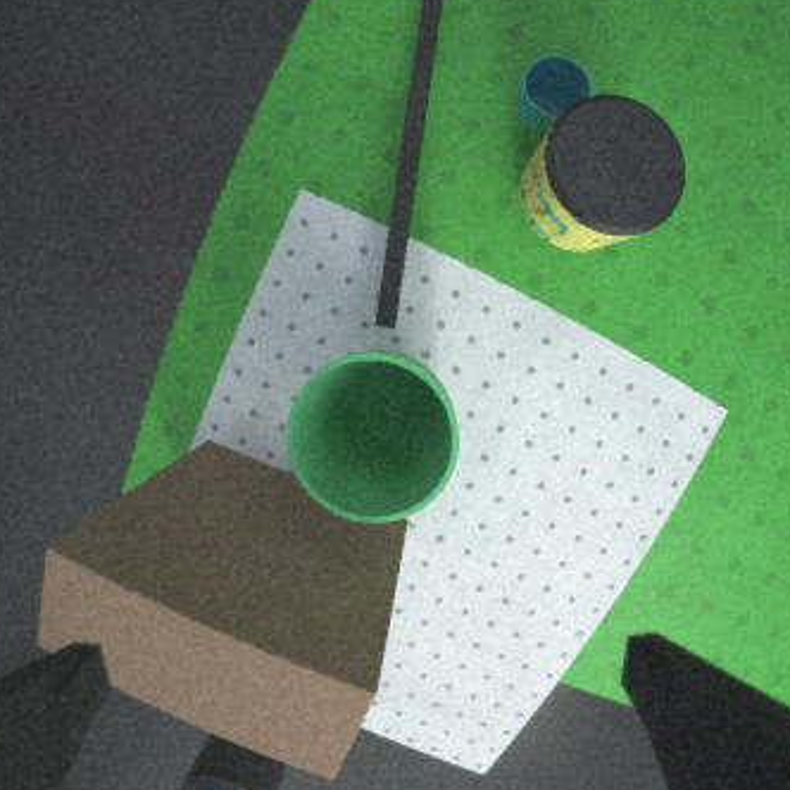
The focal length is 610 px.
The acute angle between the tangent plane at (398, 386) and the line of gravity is 90°.
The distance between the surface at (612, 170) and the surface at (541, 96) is 12.9 cm.
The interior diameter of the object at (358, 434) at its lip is 7.8 cm.
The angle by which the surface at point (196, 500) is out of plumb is 0°.
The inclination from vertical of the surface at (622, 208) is 90°.
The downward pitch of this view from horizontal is 80°.
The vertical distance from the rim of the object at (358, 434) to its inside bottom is 11.1 cm.
